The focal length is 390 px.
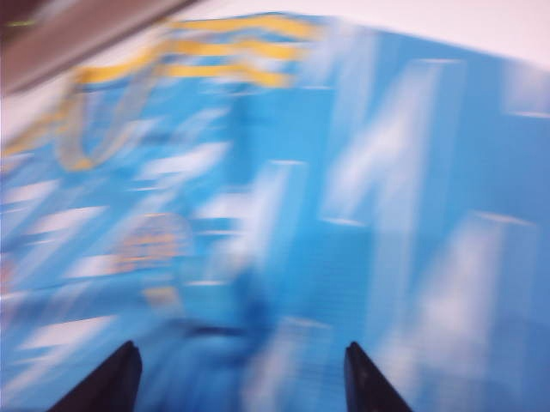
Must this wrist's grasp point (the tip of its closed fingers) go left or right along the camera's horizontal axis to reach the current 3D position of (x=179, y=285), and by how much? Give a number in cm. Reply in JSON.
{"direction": "left", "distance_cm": 5.6}

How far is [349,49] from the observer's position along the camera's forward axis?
0.251 meters

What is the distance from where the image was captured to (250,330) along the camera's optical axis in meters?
0.214

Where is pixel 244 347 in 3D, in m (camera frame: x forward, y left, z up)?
(0.212, 0.019, -0.077)

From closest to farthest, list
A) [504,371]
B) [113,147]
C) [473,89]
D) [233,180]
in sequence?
[504,371], [473,89], [233,180], [113,147]

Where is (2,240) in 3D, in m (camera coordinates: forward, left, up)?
(0.405, 0.287, -0.037)

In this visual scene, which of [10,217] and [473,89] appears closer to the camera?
[473,89]

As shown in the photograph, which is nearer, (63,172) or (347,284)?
(347,284)

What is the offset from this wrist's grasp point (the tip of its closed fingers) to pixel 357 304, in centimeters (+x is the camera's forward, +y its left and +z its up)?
(9.2, -4.6, -1.1)

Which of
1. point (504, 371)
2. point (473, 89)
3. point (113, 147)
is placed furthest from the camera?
point (113, 147)

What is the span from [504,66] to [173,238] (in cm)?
22.0

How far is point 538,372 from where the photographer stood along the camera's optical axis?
143 millimetres

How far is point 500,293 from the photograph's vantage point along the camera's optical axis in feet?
0.519

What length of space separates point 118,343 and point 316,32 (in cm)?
25.2

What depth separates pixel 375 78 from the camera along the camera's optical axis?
231mm

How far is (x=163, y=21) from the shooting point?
39.9 centimetres

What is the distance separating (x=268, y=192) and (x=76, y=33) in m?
0.440

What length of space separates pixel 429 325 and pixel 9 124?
57.9 centimetres

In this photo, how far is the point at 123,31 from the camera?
44.4 centimetres

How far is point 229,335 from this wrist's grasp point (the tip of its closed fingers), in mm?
130

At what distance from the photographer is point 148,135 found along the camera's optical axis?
1.100 feet

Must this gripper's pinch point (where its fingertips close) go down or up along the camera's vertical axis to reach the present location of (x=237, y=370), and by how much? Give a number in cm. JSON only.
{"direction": "down", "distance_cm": 5.1}

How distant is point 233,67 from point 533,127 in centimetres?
21.2

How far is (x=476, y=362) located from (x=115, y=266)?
24.4cm

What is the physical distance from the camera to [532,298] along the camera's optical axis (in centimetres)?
15.2

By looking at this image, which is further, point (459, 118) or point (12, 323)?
point (12, 323)

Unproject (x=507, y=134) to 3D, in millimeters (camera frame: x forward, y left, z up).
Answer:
(179, -104, 32)
